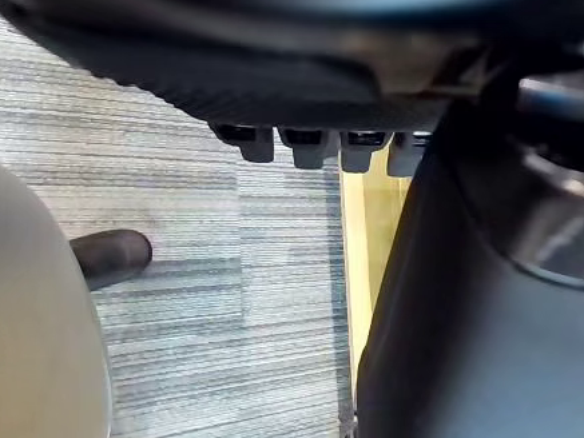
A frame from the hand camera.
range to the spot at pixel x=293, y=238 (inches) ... 23
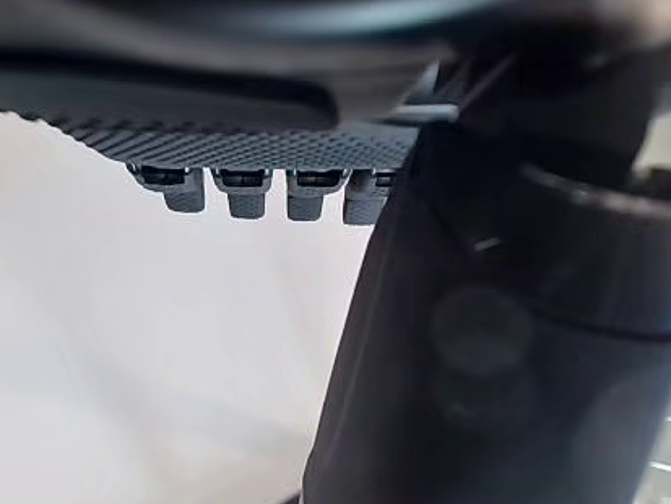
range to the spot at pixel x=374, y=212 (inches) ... 4
